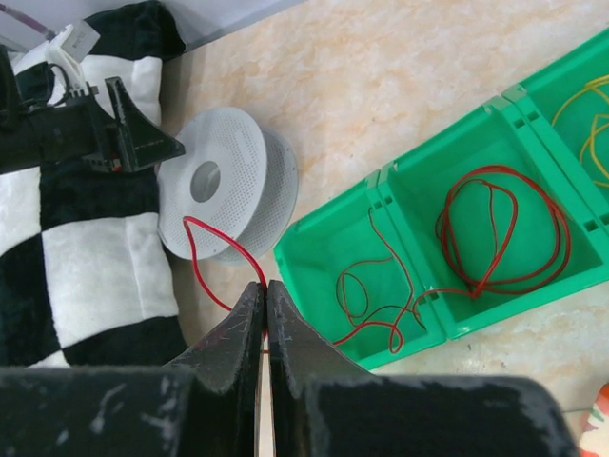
point (4, 52) observed depth: 0.367 meters
sensor-to-point (366, 144) distance: 0.477 meters
point (141, 109) or point (141, 145) in front: point (141, 145)
point (350, 156) range from camera: 0.485 meters
closer to camera (point (517, 278) vs point (433, 49)): point (517, 278)
